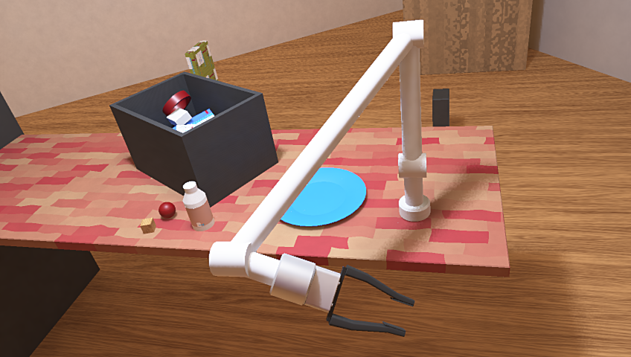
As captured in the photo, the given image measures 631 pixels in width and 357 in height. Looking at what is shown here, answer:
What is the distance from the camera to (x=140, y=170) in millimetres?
1470

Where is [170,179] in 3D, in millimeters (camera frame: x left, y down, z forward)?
(401, 3, 1322)

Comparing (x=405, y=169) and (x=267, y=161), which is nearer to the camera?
(x=405, y=169)

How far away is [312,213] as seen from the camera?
1.161m

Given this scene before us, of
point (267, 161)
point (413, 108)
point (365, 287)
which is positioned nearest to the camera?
point (413, 108)

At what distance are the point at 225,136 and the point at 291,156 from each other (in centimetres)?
24.7

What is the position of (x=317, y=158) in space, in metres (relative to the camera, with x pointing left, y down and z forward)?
(-0.003, -0.035, 0.810)

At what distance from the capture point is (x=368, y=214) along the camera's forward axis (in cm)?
113.0

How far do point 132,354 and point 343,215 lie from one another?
119.9 centimetres

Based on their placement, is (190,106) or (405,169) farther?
(190,106)

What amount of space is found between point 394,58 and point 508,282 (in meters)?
1.274

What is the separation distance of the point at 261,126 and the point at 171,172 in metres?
0.272

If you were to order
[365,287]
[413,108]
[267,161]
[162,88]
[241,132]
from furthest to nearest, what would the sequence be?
[365,287] > [162,88] > [267,161] > [241,132] > [413,108]

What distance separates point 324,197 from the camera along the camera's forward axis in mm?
1206

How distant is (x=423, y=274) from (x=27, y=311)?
5.205ft

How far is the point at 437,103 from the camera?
8.136ft

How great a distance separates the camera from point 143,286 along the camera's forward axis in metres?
2.132

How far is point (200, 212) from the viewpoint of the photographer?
1145 mm

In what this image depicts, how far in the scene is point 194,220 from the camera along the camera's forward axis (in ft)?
3.795

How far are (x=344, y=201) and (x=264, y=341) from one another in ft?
2.840

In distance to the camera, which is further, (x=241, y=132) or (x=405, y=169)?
(x=241, y=132)

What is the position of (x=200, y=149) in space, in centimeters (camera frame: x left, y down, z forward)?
(28.3, -7.1, 117.6)

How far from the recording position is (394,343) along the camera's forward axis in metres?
1.693
